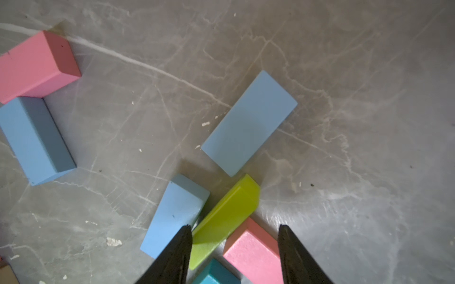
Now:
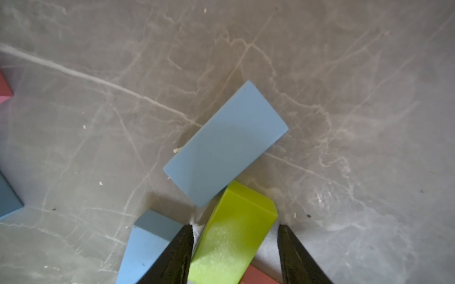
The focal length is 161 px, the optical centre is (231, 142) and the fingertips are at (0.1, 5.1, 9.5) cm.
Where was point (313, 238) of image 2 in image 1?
[316, 205]
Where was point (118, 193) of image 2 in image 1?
[154, 159]
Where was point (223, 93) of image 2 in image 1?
[245, 79]
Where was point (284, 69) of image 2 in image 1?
[295, 60]
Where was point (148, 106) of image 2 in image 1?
[185, 87]
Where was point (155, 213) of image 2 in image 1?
[183, 176]
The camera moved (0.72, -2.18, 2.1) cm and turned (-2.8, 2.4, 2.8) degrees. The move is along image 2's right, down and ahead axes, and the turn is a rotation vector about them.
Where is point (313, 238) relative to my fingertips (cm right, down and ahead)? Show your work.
Match in image 1: (316, 205)
Lens distortion: small
With the camera's turn undone = (316, 205) rotated by (2.8, -2.4, -2.8) degrees = (309, 191)
Disparity in y = 191 - 238 = -47 px
Pixels from centre = 191 - 142 = 49 px
Depth = (focal length × move down - pixels from centre × move ahead) / disparity = (161 × (-2.18) - 49 × 2.1) / (-47) = (-350.98 - 102.9) / (-47) = -453.88 / (-47) = 9.7 cm
Right of the camera ≈ 4.9 cm
Down from the camera ≈ 5.4 cm
Offset = (right, down, depth) - fingertips = (4.9, 5.4, 9.7) - (0.1, 5.1, 9.5) = (4.8, 0.3, 0.2) cm
Would closing now pinch that exact spot? maybe
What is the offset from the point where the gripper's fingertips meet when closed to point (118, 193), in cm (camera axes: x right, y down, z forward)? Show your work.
Match in image 1: (154, 159)
Lens distortion: small
With the camera's turn undone = (154, 159) rotated by (2.8, -2.4, -2.8) degrees = (147, 155)
Disparity in y = 155 - 193 = -38 px
Pixels from centre = 155 - 142 = 13 px
Depth = (focal length × move down - pixels from centre × move ahead) / disparity = (161 × (-2.18) - 13 × 2.1) / (-38) = (-350.98 - 27.3) / (-38) = -378.28 / (-38) = 10.0 cm
Right of the camera ≈ -7.1 cm
Down from the camera ≈ 2.9 cm
Offset = (right, down, depth) - fingertips = (-7.1, 2.9, 10.0) - (0.1, 5.1, 9.5) = (-7.2, -2.2, 0.5) cm
Would closing now pinch that exact spot? no
